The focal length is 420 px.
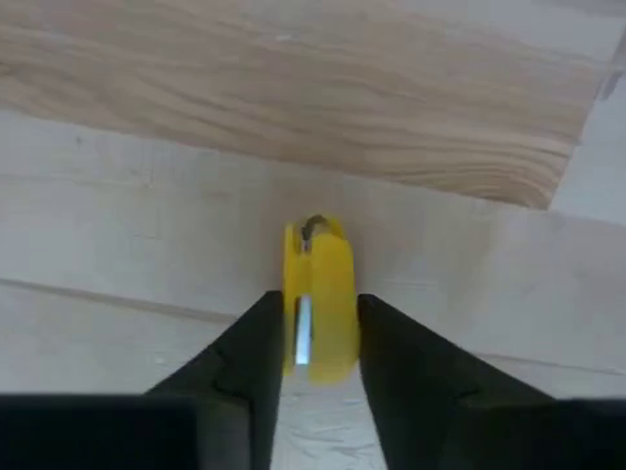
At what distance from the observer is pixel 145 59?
9.0 cm

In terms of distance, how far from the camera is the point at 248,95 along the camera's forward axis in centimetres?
9.5

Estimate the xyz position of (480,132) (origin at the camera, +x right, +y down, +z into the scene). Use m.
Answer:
(0.039, -0.024, 0.102)

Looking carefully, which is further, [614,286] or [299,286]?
[614,286]

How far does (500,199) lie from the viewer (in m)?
0.109

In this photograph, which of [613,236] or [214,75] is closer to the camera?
[214,75]

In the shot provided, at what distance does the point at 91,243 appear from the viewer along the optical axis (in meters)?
0.104

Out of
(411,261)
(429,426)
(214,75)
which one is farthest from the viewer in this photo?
(411,261)

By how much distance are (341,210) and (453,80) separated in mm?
39

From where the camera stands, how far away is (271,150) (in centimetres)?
10.0

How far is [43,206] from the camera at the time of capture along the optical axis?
3.93 inches

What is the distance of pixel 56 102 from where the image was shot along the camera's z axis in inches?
3.60

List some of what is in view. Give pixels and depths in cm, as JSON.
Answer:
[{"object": "small yellow stapler remover", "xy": [318, 300], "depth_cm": 9.8}]

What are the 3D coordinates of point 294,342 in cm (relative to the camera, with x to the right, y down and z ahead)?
(-0.5, 2.5, 9.8)

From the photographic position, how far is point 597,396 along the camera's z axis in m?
0.135

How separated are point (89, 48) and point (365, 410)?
12.2cm

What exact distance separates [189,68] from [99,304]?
0.067 m
